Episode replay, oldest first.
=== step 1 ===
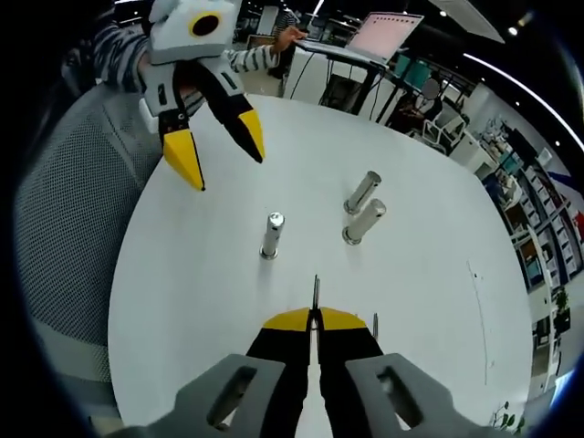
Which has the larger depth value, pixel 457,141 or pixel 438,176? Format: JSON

{"answer": "pixel 457,141"}

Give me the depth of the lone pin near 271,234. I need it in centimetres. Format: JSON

{"answer_cm": 15.9}

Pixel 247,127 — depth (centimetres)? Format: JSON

{"answer_cm": 14.5}

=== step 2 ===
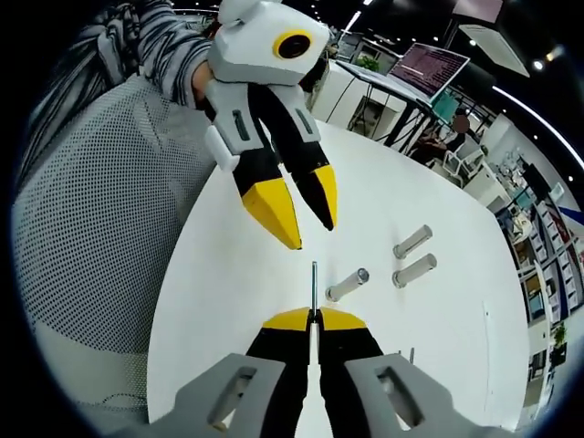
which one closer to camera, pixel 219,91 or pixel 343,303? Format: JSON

{"answer": "pixel 219,91"}

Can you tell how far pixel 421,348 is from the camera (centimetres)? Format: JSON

{"answer_cm": 18.3}

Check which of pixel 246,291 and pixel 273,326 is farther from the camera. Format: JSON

{"answer": "pixel 246,291"}

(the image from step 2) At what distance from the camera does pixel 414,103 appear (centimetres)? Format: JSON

{"answer_cm": 40.9}

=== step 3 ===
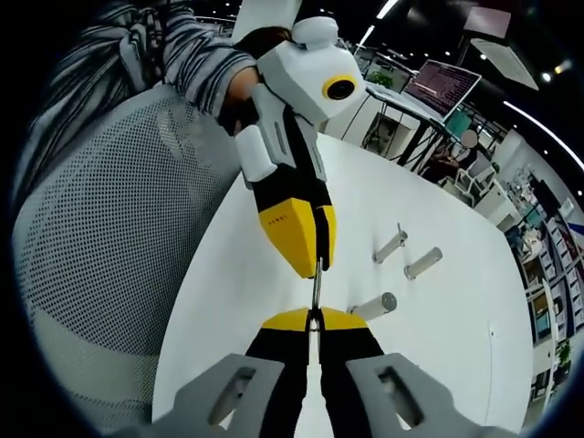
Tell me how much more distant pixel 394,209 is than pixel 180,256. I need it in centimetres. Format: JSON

{"answer_cm": 14.7}

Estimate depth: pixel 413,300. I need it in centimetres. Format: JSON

{"answer_cm": 23.3}

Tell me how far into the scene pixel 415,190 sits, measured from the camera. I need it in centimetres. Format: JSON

{"answer_cm": 43.4}

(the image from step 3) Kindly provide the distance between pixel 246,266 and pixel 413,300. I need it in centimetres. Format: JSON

{"answer_cm": 23.6}

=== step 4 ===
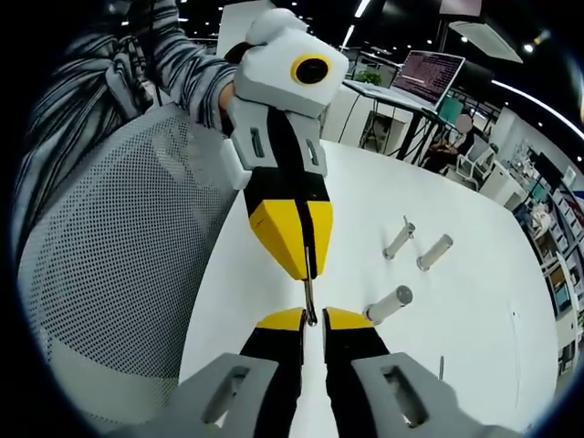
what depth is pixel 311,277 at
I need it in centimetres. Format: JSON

{"answer_cm": 11.3}

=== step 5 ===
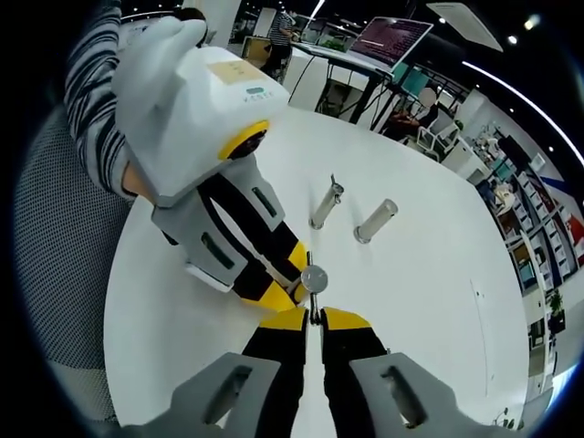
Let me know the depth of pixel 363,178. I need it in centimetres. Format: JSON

{"answer_cm": 32.0}

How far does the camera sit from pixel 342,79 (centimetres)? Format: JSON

{"answer_cm": 141.8}

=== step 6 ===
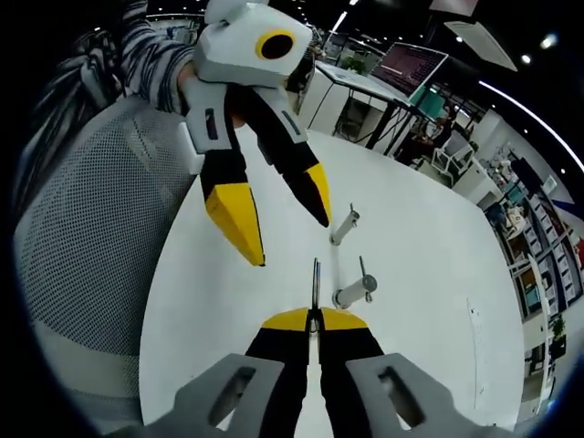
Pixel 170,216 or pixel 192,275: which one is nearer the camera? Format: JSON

{"answer": "pixel 192,275"}

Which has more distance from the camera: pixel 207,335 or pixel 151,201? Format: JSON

{"answer": "pixel 151,201"}

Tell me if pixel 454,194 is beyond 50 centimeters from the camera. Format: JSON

{"answer": true}

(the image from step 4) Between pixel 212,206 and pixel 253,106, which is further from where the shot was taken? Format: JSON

{"answer": "pixel 212,206"}

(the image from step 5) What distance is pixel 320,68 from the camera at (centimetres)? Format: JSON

{"answer_cm": 134.3}

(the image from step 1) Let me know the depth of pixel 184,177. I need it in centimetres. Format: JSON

{"answer_cm": 11.7}

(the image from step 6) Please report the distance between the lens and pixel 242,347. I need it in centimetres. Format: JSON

{"answer_cm": 16.4}

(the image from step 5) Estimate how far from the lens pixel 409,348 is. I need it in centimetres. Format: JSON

{"answer_cm": 16.9}

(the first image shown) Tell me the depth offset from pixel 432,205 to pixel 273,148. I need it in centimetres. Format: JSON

{"answer_cm": -4.8}

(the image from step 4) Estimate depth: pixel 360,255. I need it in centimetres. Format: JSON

{"answer_cm": 24.7}

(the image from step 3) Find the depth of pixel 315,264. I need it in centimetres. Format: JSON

{"answer_cm": 11.7}

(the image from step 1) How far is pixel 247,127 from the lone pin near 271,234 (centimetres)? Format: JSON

{"answer_cm": 9.5}

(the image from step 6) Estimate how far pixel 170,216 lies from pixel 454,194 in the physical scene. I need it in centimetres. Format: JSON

{"answer_cm": 90.1}

